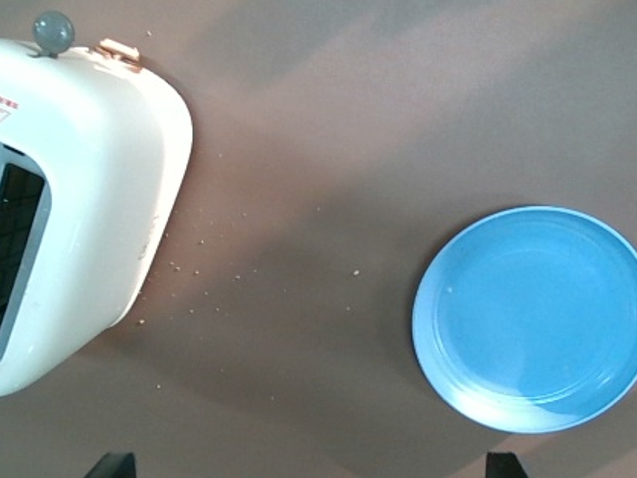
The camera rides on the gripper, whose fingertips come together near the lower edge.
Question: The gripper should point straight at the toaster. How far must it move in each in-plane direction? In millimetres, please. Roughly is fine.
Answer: 147mm left / 106mm up

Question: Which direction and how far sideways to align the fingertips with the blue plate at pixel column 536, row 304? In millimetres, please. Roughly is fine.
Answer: 169mm right

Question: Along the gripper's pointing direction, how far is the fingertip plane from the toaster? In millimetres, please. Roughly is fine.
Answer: approx. 177mm

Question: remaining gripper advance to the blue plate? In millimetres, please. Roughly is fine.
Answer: approx. 340mm

